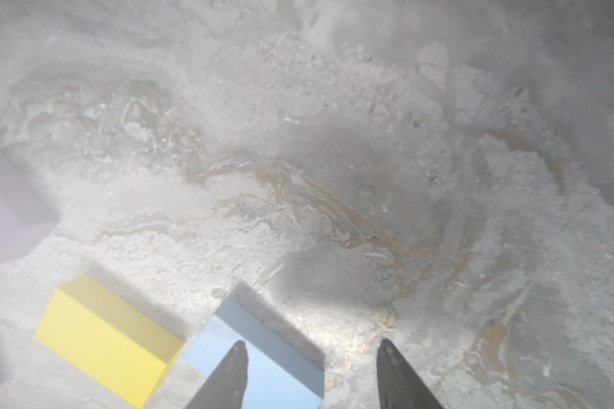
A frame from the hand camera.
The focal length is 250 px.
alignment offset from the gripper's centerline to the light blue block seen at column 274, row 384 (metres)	left by 0.019, down by 0.023
